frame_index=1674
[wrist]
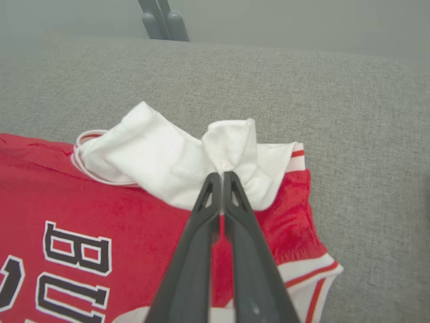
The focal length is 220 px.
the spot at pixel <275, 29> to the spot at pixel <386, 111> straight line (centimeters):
39
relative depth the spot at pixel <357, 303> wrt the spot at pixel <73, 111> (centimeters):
-10
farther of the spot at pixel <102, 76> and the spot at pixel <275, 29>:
spot at pixel <275, 29>
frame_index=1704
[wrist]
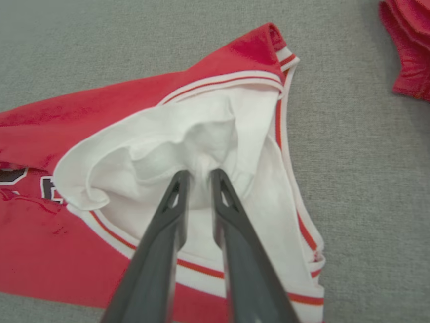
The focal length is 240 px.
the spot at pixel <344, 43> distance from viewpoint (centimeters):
19
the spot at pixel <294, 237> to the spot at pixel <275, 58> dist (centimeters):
11
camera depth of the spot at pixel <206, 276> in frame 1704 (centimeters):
13
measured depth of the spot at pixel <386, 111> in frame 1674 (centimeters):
19
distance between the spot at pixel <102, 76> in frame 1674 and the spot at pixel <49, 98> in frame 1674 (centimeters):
6
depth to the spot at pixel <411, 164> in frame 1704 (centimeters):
15
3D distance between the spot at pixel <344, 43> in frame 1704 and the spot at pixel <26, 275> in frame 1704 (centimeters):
29
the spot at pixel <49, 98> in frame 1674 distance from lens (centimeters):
24
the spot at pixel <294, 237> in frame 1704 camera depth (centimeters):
13
